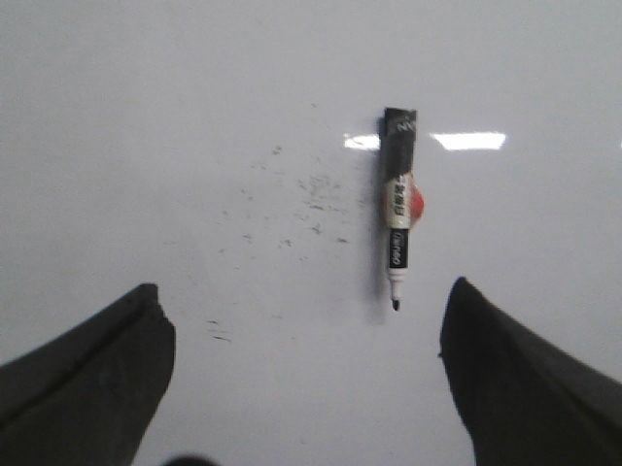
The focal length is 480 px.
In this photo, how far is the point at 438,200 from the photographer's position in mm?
345

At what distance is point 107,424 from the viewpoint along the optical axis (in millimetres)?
82

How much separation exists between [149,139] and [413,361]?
252 millimetres

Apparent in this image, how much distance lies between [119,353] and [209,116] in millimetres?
269

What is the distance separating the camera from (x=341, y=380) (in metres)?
0.36

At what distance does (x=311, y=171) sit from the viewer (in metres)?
0.34

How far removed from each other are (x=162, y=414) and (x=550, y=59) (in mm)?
380

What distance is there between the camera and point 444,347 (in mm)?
113

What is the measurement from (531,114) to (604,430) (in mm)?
316

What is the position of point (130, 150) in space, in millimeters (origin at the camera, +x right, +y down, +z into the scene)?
(-127, -43, 336)

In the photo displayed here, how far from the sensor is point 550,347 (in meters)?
0.08

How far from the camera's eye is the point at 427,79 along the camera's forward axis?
13.21 inches

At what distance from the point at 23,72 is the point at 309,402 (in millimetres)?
311

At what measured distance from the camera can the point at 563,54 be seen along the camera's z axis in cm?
33.6

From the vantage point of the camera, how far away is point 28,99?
33.2cm

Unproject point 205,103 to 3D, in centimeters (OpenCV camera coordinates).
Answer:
(-7.4, -7.6, 33.4)

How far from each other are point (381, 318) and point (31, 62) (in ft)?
1.00

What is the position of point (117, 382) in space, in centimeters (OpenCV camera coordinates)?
(-3.4, 3.0, 8.5)
